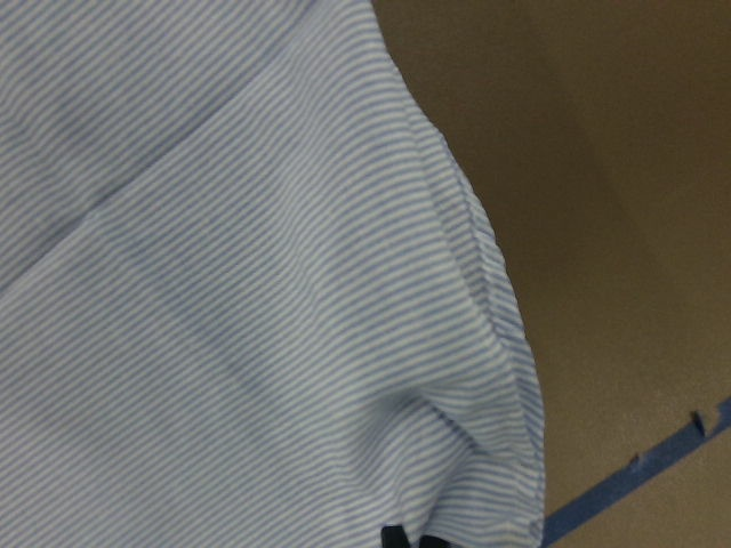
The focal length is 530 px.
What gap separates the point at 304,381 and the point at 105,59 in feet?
0.405

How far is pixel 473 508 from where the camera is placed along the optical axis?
0.150 m

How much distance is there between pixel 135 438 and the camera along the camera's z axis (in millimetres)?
192

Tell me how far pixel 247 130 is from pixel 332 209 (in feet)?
0.129

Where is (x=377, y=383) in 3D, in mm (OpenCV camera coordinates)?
(3, 36, 171)

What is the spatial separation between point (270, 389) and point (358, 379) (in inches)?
1.42

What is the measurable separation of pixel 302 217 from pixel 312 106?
3.7 centimetres

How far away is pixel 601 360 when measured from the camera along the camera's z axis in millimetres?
195

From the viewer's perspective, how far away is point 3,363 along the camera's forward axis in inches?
7.26

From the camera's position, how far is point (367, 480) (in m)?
0.177

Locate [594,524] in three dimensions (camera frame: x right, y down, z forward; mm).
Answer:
(87, 96, 200)

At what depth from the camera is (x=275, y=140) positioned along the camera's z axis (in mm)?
179

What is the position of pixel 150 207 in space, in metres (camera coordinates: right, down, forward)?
(-0.075, -0.022, 0.182)

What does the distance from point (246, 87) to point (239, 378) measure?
3.97 inches

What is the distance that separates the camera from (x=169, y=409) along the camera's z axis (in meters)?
0.189

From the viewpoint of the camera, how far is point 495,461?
157mm

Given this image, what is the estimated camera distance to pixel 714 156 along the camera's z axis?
189 mm

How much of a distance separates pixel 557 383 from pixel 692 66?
4.81 inches

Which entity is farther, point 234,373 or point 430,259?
point 234,373

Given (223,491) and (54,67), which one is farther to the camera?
(223,491)

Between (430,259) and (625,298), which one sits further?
(625,298)
